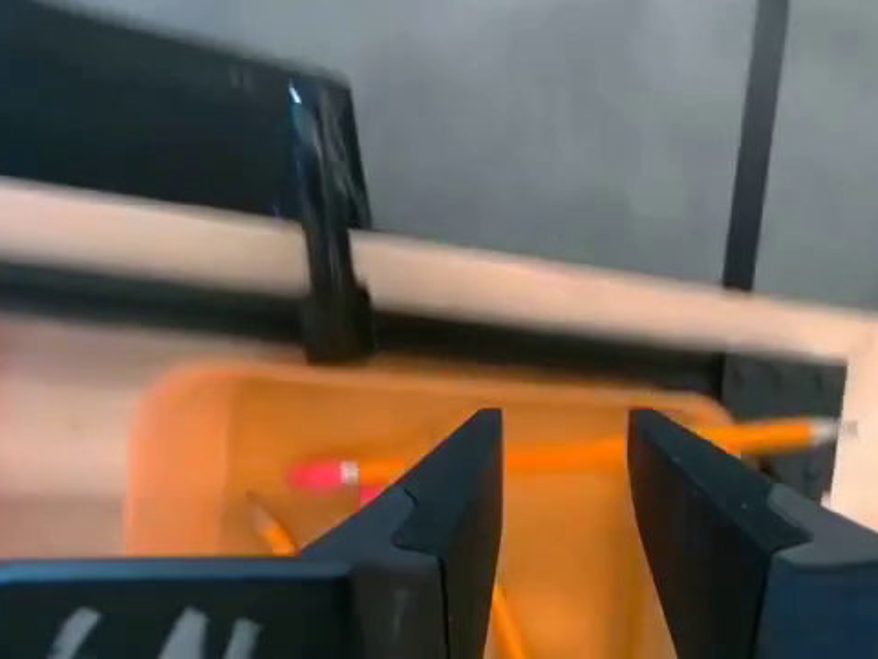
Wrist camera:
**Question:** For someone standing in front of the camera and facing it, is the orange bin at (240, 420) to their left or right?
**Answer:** Right

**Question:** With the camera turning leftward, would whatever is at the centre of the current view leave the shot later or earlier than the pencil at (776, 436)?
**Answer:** Later

